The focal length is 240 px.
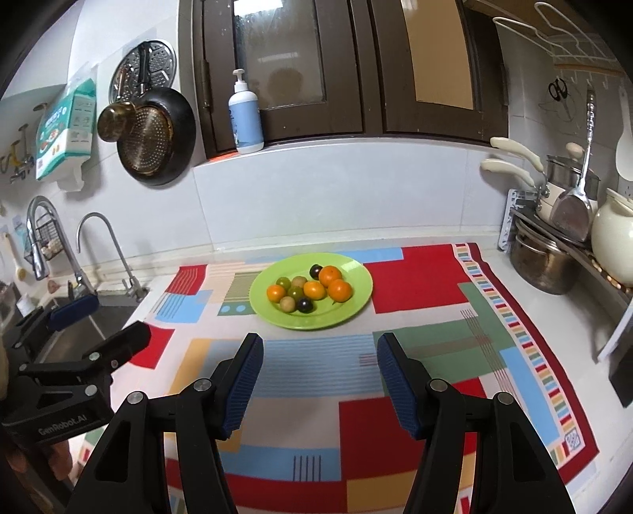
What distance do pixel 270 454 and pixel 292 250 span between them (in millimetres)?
404

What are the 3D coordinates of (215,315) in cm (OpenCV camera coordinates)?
(-19.2, 8.0, 41.0)

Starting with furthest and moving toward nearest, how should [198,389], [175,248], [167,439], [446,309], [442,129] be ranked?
[175,248]
[442,129]
[446,309]
[167,439]
[198,389]

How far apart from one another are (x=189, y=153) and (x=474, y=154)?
603mm

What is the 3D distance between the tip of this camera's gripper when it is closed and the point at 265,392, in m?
0.20

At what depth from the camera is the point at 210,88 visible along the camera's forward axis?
388 mm

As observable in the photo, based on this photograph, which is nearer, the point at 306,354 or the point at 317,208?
the point at 306,354

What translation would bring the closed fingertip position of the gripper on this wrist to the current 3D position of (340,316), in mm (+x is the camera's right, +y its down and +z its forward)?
(29, 30, 231)

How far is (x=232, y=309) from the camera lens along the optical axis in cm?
42.1

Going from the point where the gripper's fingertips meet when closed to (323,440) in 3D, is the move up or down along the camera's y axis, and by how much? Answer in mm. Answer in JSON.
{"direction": "down", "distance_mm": 146}

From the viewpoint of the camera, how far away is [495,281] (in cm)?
40.8

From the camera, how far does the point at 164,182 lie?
435 mm

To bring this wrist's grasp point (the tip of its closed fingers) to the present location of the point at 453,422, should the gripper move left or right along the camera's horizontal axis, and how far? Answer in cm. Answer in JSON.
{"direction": "right", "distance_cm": 3.9}

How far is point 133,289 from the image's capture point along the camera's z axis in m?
0.47

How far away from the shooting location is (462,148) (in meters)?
0.40

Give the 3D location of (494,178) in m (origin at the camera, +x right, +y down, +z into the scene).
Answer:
(0.407, -0.218, 0.431)

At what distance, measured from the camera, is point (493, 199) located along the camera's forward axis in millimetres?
460

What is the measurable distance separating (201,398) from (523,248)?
580 mm

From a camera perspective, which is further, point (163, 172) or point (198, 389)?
point (163, 172)

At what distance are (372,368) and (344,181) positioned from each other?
1.139ft

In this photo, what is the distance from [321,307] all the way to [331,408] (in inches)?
7.07

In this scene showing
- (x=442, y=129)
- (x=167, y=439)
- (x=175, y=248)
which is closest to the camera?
(x=167, y=439)

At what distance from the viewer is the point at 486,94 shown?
0.37 metres

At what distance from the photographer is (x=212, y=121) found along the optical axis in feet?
1.43

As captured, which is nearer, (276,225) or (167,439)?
(167,439)

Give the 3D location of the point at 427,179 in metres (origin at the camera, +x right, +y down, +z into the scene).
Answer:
(0.225, -0.194, 0.449)

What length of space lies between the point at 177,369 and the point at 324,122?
541 millimetres
